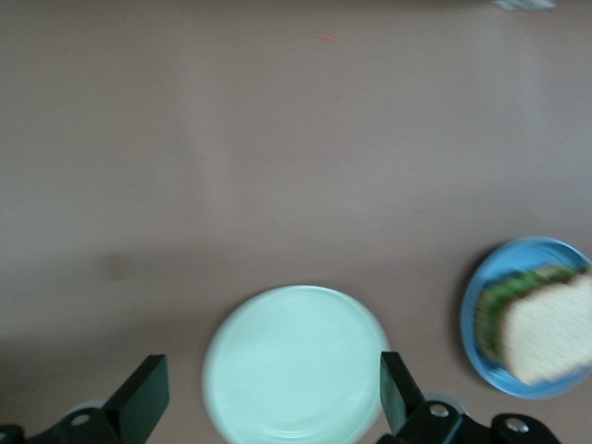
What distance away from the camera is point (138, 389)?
121 mm

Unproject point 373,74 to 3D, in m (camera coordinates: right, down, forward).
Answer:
(0.088, -0.178, 0.420)

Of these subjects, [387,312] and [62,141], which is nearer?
[62,141]

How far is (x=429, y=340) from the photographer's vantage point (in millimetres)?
443

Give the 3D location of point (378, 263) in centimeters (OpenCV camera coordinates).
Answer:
(9.5, 4.4, 42.8)

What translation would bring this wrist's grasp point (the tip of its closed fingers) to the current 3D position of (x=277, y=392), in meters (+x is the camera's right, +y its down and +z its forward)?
(-0.014, 0.126, 0.238)

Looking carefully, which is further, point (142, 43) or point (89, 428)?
point (142, 43)

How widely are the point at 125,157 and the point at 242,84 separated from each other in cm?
14.9

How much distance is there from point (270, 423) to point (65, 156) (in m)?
0.361

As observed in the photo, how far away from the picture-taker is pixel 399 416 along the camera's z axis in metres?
0.121

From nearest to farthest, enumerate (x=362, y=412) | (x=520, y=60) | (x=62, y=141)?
(x=62, y=141) → (x=362, y=412) → (x=520, y=60)

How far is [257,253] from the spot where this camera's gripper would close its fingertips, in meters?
0.243

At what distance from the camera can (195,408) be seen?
396mm

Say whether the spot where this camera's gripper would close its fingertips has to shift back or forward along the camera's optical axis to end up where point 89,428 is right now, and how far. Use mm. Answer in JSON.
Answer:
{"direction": "back", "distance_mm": 66}

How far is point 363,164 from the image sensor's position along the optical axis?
421 mm

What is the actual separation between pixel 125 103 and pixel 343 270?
0.300 metres

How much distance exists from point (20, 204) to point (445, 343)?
0.503m

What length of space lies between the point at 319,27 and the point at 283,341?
1.182 feet

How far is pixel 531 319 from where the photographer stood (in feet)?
1.341

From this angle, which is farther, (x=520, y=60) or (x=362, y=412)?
(x=520, y=60)

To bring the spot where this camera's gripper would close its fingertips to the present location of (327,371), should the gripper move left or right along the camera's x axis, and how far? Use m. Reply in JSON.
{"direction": "right", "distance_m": 0.044}

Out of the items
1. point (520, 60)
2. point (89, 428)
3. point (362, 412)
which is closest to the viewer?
point (89, 428)

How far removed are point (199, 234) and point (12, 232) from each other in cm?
18.4

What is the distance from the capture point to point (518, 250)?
44.8cm

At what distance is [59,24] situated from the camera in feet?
1.188

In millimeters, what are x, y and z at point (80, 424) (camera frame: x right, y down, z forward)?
(-61, 56, 100)

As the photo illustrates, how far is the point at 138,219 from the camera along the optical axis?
1.247ft
